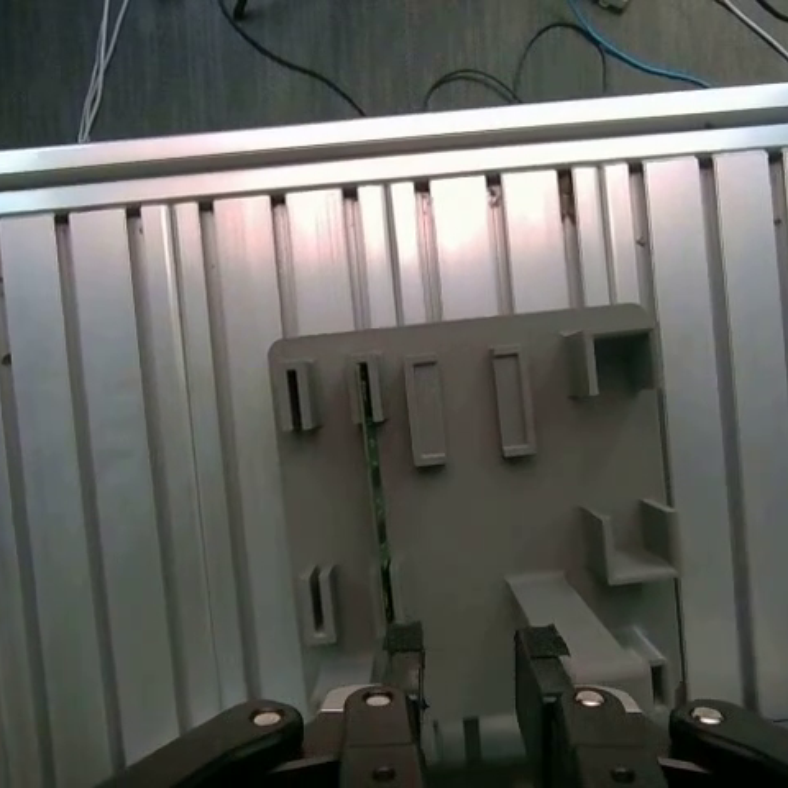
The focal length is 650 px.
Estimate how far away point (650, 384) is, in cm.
32.4
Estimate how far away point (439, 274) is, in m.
0.359
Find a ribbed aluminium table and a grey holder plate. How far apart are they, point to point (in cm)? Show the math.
Ribbed aluminium table: pixel (104, 491), depth: about 35.7 cm
Grey holder plate: pixel (465, 540), depth: about 35.4 cm
Offset across the image: about 20.1 cm
Depth offset = 35.7 - 35.4 = 0.3 cm
Straight-line distance = sqrt(offset across the image^2 + depth offset^2) = sqrt(20.1^2 + 0.3^2) = 20.1 cm
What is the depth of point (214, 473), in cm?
35.9
